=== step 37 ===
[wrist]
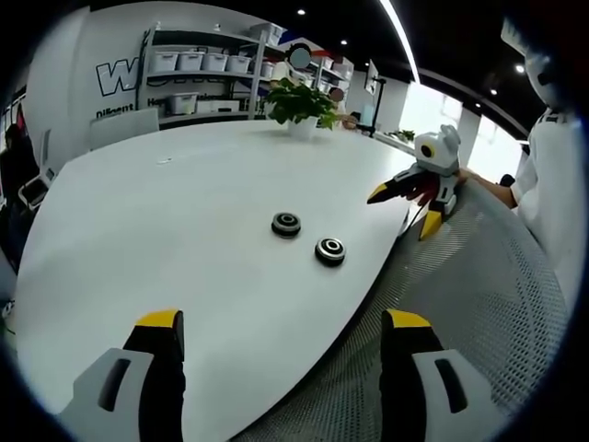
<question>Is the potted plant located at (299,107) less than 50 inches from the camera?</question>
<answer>yes</answer>
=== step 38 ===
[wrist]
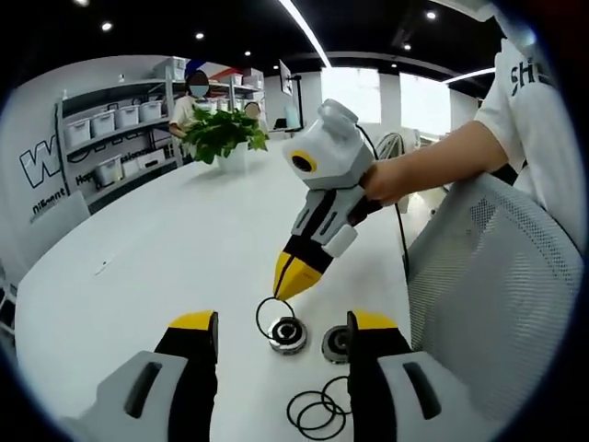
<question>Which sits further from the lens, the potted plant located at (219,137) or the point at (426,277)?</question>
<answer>the potted plant located at (219,137)</answer>
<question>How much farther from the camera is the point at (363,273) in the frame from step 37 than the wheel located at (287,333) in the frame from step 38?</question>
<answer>2.9 inches</answer>
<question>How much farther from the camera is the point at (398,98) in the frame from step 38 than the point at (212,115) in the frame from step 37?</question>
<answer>78.8 inches</answer>
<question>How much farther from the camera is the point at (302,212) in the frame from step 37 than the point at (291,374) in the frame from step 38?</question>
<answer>7.7 inches</answer>
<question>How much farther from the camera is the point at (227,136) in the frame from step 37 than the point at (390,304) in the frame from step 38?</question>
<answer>21.2 inches</answer>
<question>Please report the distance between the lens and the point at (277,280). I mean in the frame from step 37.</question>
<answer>8.7 inches</answer>
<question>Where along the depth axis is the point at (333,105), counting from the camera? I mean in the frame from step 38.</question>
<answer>5.9 inches</answer>
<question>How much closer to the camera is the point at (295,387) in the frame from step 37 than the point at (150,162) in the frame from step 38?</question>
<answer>68.4 inches</answer>
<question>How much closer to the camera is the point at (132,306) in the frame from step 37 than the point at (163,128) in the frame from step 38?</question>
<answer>77.4 inches</answer>
